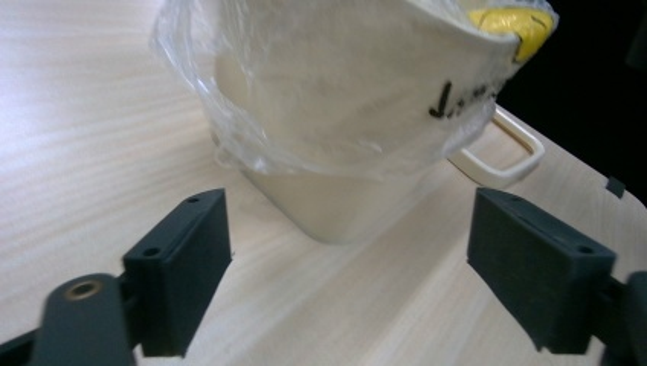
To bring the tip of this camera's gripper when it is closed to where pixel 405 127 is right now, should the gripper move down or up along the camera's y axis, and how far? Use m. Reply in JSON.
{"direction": "up", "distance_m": 0.032}

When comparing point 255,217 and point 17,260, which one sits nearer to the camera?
point 17,260

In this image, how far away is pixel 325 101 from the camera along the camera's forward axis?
5.92 inches

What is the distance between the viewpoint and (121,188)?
7.58 inches

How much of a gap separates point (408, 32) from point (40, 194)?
199mm

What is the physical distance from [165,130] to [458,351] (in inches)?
9.42

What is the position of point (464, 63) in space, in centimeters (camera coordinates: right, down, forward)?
(5.2, -4.4, 12.1)

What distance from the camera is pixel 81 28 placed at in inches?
11.34

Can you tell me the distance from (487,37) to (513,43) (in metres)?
0.014

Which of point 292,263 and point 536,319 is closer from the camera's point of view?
point 536,319

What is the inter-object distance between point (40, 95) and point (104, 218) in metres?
0.115

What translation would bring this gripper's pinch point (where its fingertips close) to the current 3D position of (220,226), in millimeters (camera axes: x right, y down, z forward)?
(-37, 4, -24)

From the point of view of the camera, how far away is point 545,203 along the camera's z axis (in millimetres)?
343

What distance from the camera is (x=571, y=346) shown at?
68mm

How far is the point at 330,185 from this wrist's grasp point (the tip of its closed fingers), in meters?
0.070

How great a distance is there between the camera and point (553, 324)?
0.224ft

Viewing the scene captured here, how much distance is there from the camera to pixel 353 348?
17.4 cm

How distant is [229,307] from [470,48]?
0.157 metres

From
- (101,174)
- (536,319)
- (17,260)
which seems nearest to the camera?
(536,319)

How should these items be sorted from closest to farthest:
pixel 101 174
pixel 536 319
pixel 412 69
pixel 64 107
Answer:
pixel 536 319
pixel 412 69
pixel 101 174
pixel 64 107

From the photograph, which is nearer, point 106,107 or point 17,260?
point 17,260

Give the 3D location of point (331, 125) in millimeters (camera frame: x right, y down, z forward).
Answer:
(4, -27, 155)

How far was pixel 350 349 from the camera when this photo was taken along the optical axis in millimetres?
172

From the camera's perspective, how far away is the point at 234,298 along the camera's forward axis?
6.74 inches

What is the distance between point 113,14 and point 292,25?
277 mm

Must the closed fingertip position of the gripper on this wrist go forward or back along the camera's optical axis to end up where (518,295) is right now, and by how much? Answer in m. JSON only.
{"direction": "back", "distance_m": 0.035}

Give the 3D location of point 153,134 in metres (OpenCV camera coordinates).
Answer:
(-0.118, -0.034, 0.229)
